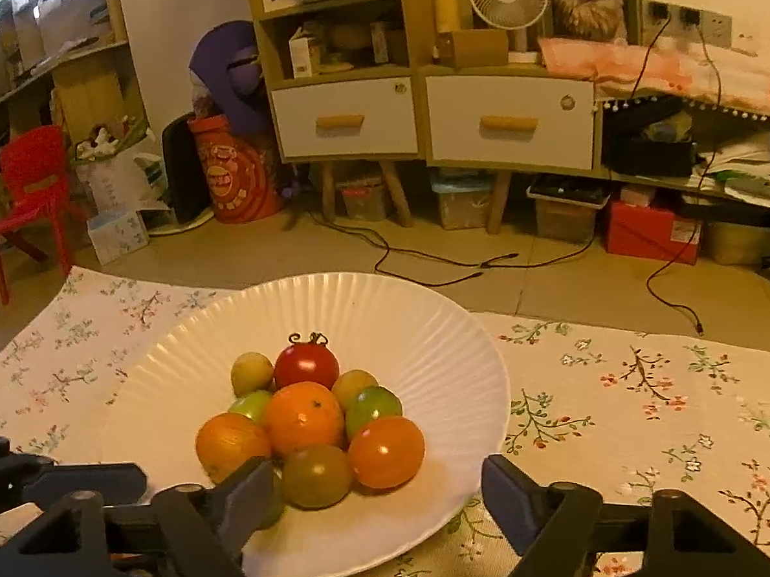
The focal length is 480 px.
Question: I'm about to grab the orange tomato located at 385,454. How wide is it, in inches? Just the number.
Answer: 1.3

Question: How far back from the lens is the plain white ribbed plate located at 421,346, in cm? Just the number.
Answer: 27.0

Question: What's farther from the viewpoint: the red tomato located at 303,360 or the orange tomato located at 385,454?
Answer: red tomato

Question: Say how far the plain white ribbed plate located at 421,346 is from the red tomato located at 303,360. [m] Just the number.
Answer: 0.066

